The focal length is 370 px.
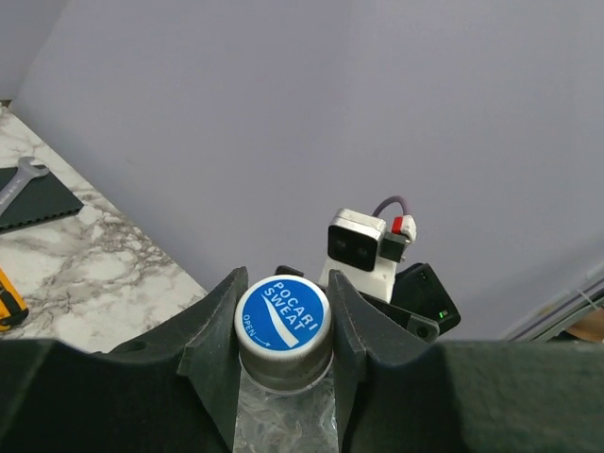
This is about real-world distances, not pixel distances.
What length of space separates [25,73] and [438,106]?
78.4 centimetres

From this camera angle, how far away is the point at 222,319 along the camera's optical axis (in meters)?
0.098

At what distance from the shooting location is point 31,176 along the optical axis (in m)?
0.584

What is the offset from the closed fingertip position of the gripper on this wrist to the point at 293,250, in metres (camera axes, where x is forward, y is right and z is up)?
(0.597, -0.016, -0.020)

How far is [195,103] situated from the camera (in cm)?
68.7

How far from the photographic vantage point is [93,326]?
1.710 feet

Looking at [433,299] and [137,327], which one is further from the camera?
[137,327]

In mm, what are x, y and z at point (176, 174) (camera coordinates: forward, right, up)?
(736, -256, 114)

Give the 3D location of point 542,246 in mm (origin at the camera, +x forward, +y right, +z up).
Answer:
(661, 428, -28)

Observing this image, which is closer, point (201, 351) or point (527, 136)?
point (201, 351)

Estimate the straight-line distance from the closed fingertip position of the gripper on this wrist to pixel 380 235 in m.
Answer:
0.141

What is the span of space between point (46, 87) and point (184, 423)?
0.879m

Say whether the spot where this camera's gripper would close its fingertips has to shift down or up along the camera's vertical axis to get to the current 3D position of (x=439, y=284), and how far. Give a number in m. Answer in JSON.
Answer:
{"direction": "down", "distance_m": 0.030}

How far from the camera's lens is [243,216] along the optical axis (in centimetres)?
74.0

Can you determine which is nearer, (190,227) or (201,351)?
(201,351)

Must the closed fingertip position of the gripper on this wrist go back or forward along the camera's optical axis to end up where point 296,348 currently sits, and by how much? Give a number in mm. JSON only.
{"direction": "back", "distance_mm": 42}

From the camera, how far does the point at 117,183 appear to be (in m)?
0.757

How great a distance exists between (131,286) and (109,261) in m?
0.057

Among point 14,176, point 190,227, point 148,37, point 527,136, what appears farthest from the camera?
point 190,227

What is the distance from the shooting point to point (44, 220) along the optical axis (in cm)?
57.4

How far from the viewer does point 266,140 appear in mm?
687

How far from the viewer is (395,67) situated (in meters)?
0.611

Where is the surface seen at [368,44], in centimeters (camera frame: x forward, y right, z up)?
(60.8, 10.5, 30.8)

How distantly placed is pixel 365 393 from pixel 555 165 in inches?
27.68

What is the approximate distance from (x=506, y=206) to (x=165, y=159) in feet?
2.117

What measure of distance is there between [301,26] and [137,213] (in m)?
0.481

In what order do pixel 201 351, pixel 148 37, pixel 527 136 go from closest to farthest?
pixel 201 351
pixel 527 136
pixel 148 37
